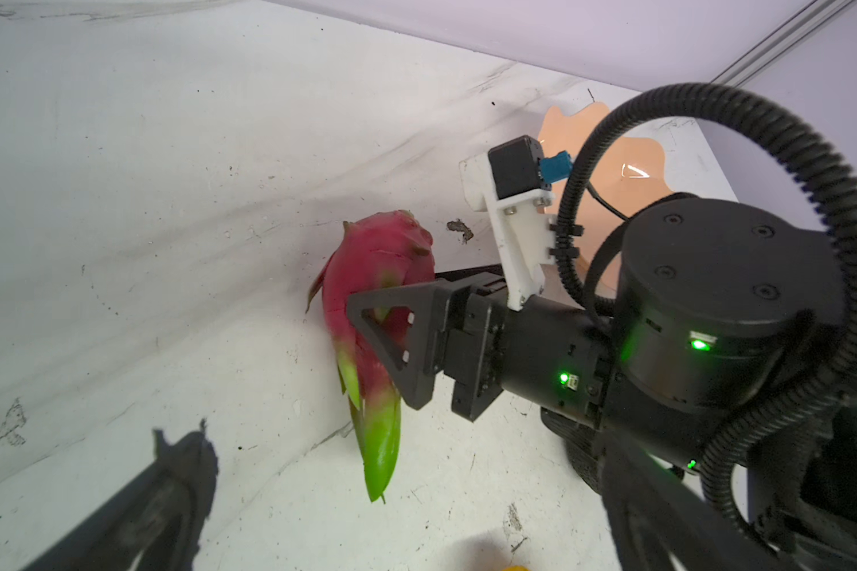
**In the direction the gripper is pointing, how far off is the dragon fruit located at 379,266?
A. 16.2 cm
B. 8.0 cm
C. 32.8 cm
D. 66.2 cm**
A.

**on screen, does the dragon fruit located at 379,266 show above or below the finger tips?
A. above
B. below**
A.

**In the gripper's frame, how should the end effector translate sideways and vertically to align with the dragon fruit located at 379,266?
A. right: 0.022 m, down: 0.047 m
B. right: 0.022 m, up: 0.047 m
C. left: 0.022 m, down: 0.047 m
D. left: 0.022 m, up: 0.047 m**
C.

